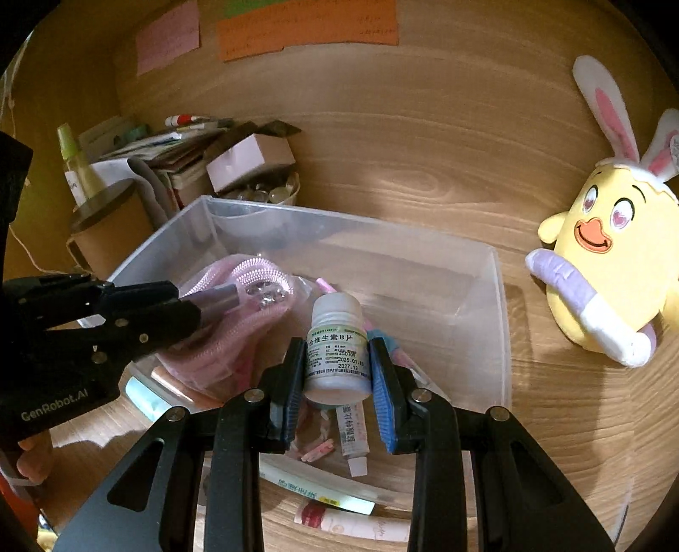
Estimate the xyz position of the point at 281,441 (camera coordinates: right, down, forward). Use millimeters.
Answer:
(-16, 47, 66)

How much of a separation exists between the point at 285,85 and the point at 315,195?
0.471 ft

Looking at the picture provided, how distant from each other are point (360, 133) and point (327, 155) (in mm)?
47

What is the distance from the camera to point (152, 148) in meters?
0.192

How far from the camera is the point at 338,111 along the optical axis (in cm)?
23.5

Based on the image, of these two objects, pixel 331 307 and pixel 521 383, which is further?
pixel 521 383

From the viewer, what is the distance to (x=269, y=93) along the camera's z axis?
23.6 centimetres

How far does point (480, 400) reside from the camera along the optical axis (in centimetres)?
11.1

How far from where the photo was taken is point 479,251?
16.2 cm

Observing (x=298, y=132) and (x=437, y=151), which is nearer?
(x=437, y=151)

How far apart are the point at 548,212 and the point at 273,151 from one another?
1.041 feet

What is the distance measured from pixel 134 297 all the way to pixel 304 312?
127mm

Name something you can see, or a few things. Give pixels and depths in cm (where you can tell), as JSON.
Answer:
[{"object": "white pill bottle", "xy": [337, 351], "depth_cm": 10.6}, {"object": "clear plastic bin", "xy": [501, 297]}, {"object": "small white ointment tube", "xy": [354, 437], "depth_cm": 13.2}]

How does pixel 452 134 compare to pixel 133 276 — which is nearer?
pixel 133 276

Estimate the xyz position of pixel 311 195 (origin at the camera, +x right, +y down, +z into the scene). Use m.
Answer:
(-0.030, -0.108, 0.316)

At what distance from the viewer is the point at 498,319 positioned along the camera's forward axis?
0.385 ft

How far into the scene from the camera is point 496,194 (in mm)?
238

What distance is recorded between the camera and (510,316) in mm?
206
